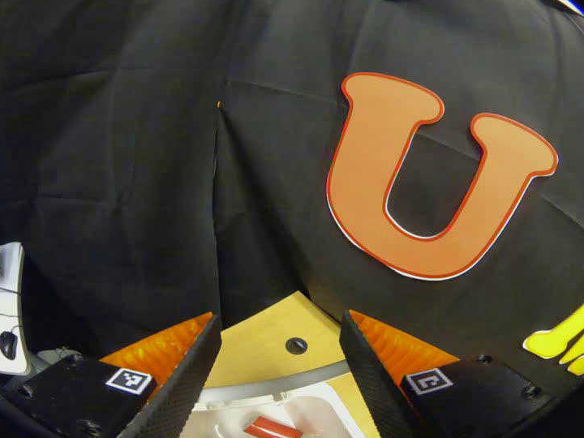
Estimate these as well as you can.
Depth-wise, how much farther is point <99, 151> than point <271, 25>?
[1] 6.4 centimetres
[2] 3.8 centimetres
=> [1]
Point <420, 206> vs point <293, 186>: is the first one nearer the camera?
[1] No
[2] Yes
=> [2]
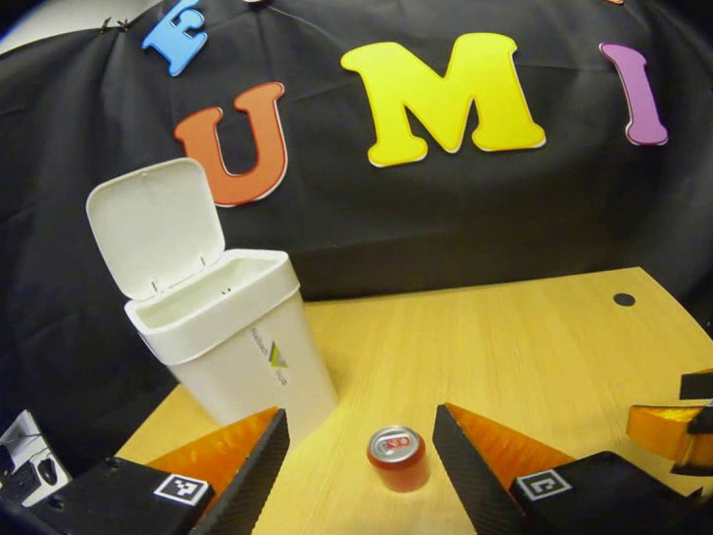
Depth-wise, how much farther is point <133, 144> than the white desktop bin at <236, 341>?
[1] 31.9 centimetres
[2] 47.5 centimetres
=> [1]
The red pop can at <398, 458> vs point <391, 57>: is the first one nearer the camera?
[1] Yes
[2] No
=> [1]
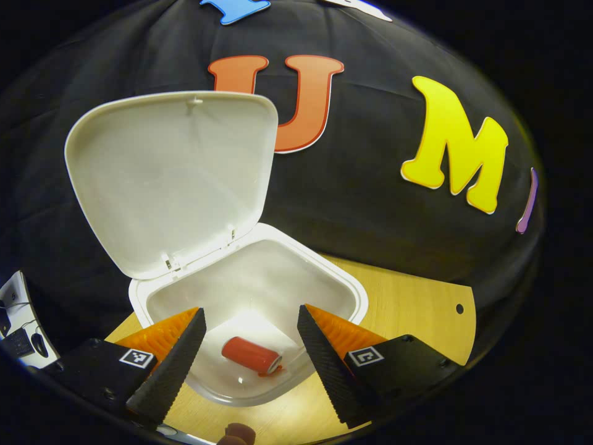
Depth-wise, how much farther is point <396, 131> than point <284, 261>?
[1] 38.2 centimetres
[2] 8.7 centimetres
[3] 18.2 centimetres
[4] 4.1 centimetres
=> [2]
Point <281, 262> vs point <391, 292>: is the first one nearer the camera?
[1] Yes
[2] No
=> [1]
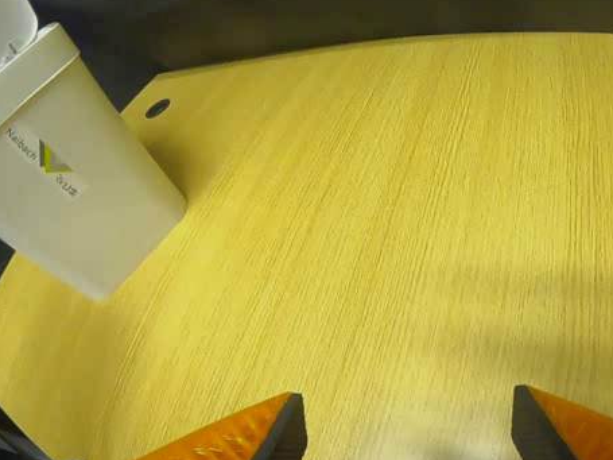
Depth-wise, how much farther is the white desktop bin at <62, 182> than point <581, 296>?
[1] 30.8 centimetres
[2] 7.0 centimetres
[3] 18.8 centimetres
[4] 11.4 centimetres
=> [4]
Point <585, 258> vs point <402, 269>: is the first one nearer the camera?
[1] Yes
[2] No
=> [1]
